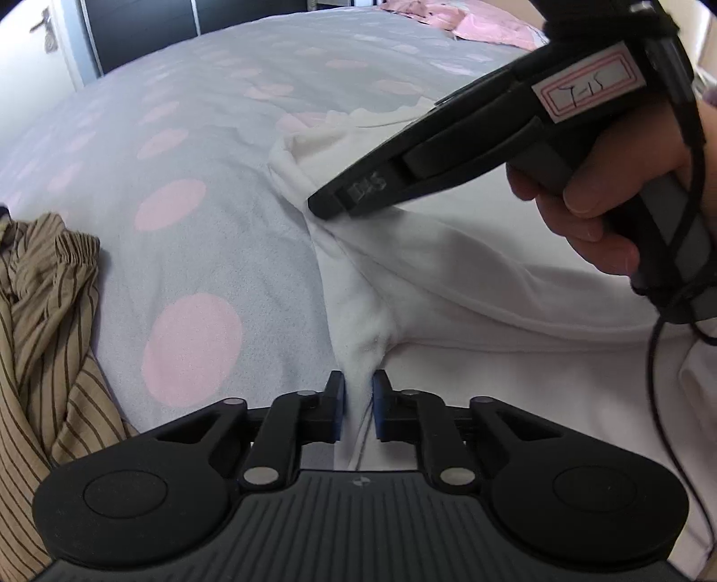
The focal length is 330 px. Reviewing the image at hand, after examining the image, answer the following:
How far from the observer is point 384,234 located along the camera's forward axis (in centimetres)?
17.1

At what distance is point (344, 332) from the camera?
0.169 metres

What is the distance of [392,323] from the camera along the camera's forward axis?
0.170 m

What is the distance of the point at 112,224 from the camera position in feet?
0.798

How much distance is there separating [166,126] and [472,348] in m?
0.461

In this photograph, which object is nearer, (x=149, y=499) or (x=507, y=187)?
(x=149, y=499)

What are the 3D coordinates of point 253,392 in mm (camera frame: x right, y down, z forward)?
(-57, 49, 165)

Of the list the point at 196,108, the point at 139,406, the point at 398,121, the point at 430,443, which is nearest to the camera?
the point at 430,443

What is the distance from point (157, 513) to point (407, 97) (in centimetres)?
47.1

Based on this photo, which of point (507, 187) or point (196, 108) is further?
point (196, 108)

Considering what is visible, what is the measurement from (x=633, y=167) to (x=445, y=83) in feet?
1.525

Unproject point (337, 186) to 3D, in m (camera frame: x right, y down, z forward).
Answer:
(-0.010, -0.043, 0.125)

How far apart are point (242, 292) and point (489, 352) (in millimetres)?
151

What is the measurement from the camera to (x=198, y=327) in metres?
0.186

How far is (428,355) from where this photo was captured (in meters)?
0.177

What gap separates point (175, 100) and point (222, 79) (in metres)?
0.097

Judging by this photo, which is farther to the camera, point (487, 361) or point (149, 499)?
point (487, 361)

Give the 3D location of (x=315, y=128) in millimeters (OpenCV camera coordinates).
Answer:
(-46, -169, 301)

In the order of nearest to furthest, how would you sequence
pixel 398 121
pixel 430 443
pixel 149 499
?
pixel 149 499
pixel 430 443
pixel 398 121

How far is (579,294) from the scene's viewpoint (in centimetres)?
19.7

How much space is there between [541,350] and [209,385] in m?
0.191

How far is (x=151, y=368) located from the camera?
169 millimetres

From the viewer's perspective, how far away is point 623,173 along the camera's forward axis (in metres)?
0.077
